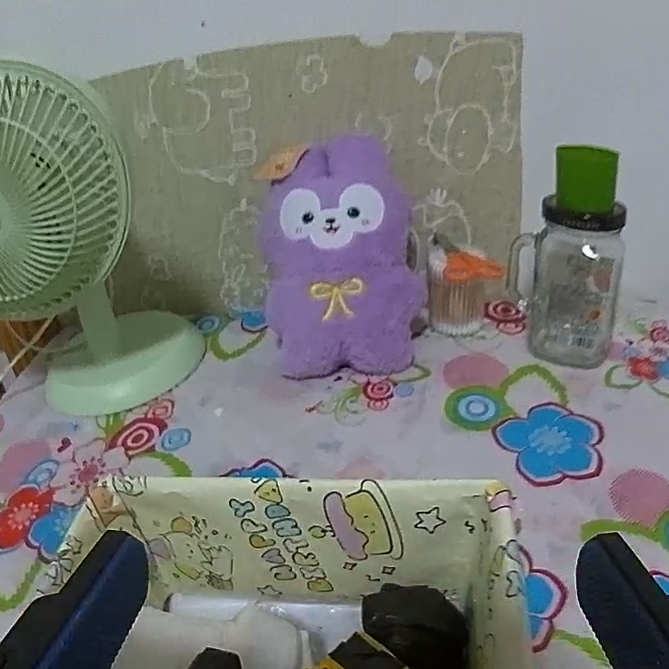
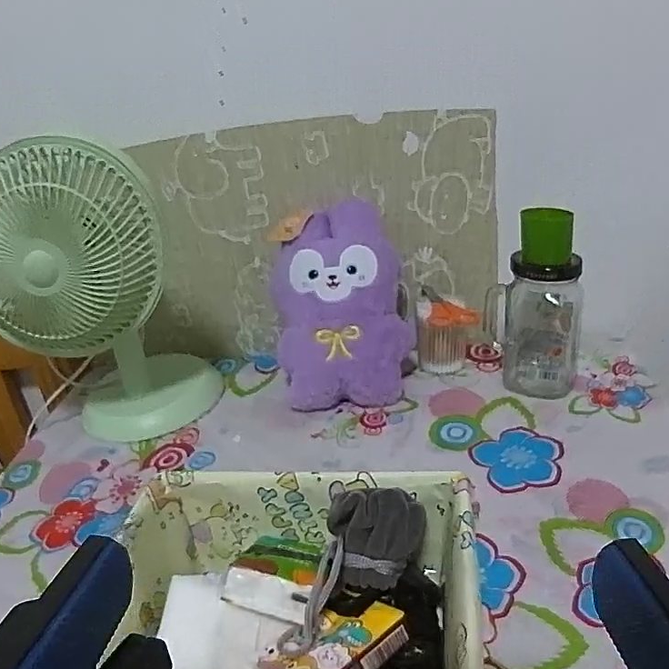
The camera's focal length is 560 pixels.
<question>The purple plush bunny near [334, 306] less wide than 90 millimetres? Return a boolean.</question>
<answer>False</answer>
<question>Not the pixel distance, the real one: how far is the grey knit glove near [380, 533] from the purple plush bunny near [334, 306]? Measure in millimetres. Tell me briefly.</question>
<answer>302 millimetres or so.</answer>
